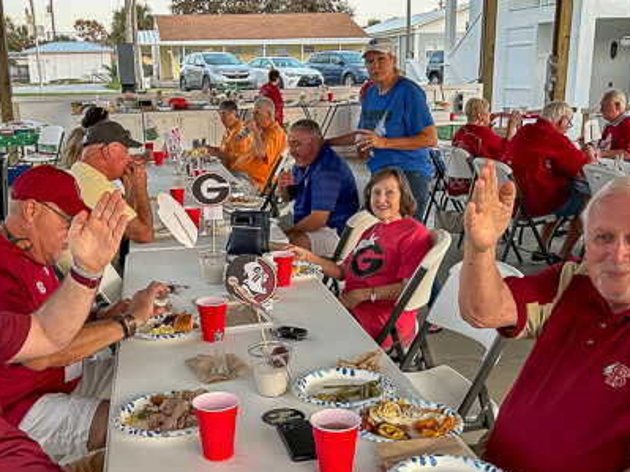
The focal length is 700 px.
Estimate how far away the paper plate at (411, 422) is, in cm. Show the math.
Opposite edges: (361, 420), (462, 420)
True size ≈ 22.9 cm
Size in the image = 462 - 361 = 101 px
Distance = focal length * true size / size in the image = 700 * 22.9 / 101 = 158.7 cm
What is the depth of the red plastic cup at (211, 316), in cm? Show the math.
Opposite edges: (210, 296), (210, 343)
True size ≈ 14.8 cm
Size in the image = 343 - 296 = 47 px
Distance = focal length * true size / size in the image = 700 * 14.8 / 47 = 220.4 cm
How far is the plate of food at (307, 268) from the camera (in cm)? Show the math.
Opposite edges: (292, 268), (321, 269)
True size ≈ 12.4 cm
Size in the image = sqrt((321 - 292)^2 + (269 - 268)^2) = 29 px
Distance = focal length * true size / size in the image = 700 * 12.4 / 29 = 299.3 cm
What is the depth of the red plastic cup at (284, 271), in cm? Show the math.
Opposite edges: (283, 250), (283, 287)
True size ≈ 14.5 cm
Size in the image = 287 - 250 = 37 px
Distance = focal length * true size / size in the image = 700 * 14.5 / 37 = 274.3 cm
